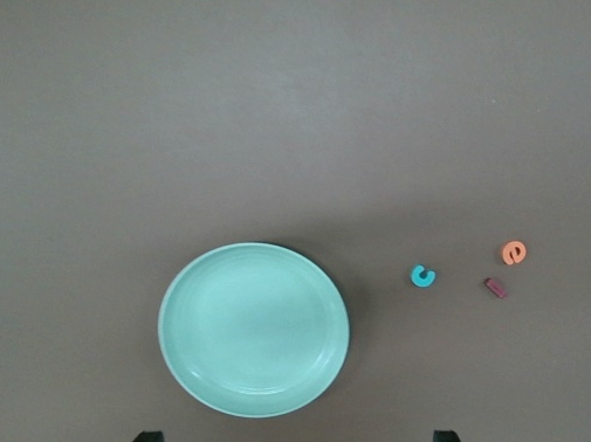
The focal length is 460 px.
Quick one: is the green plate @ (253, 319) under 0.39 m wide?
Yes.
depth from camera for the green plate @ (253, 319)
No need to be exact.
Approximately 49 cm.
